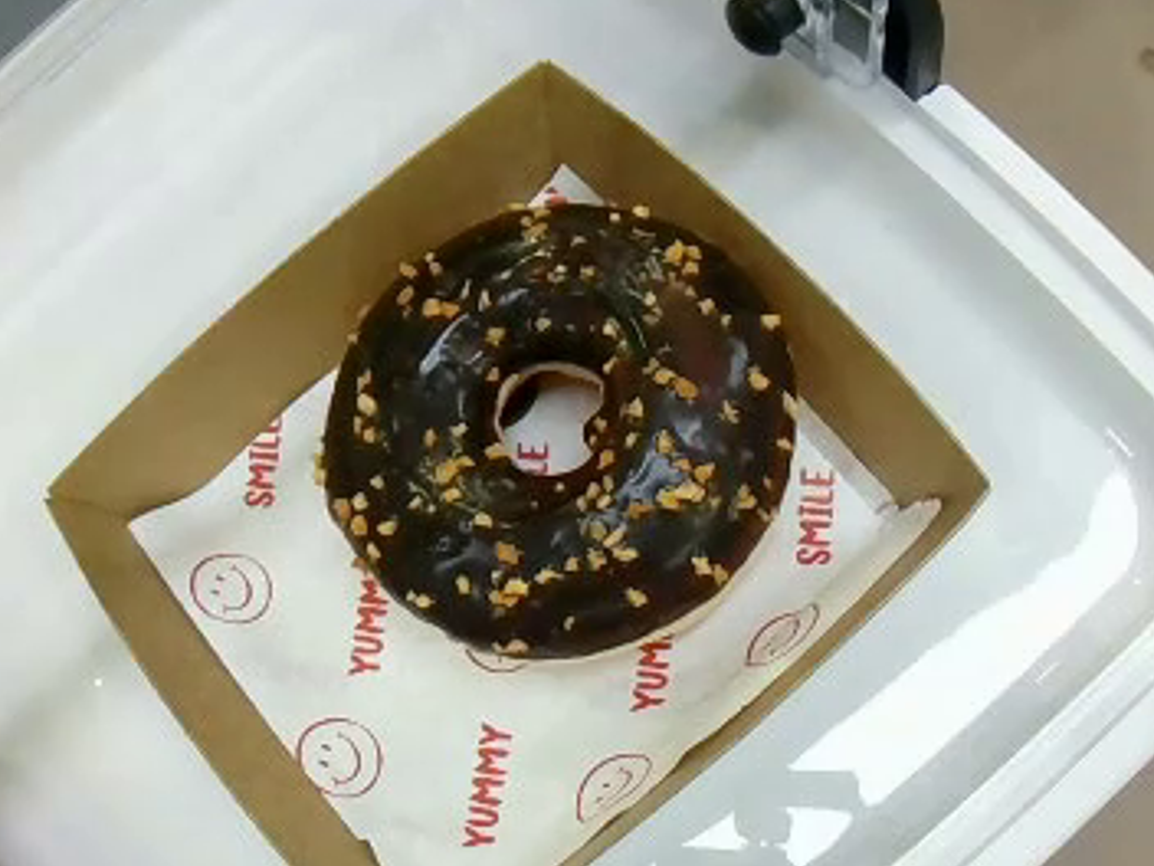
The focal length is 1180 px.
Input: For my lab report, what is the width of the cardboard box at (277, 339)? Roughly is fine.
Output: 15 cm.
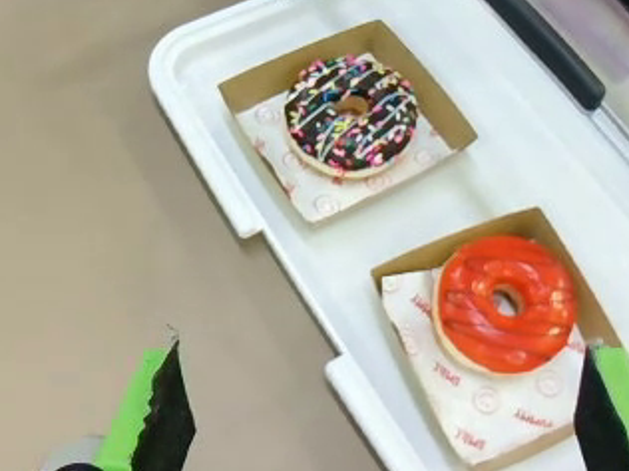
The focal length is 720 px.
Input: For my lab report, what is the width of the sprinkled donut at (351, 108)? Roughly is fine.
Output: 9 cm.
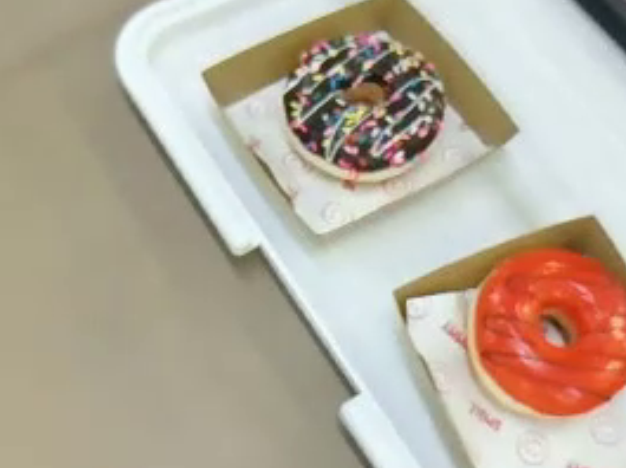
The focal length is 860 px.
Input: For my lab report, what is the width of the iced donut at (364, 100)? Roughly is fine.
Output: 9 cm.
